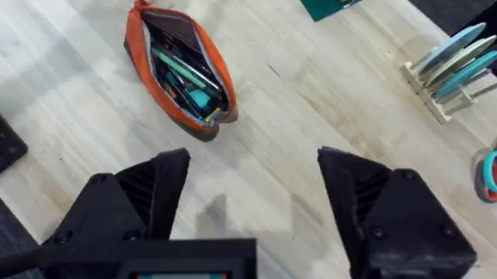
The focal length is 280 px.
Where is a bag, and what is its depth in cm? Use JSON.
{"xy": [180, 66], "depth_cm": 44.5}
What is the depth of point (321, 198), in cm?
45.8
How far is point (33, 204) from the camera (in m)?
0.42
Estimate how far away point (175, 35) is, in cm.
43.5
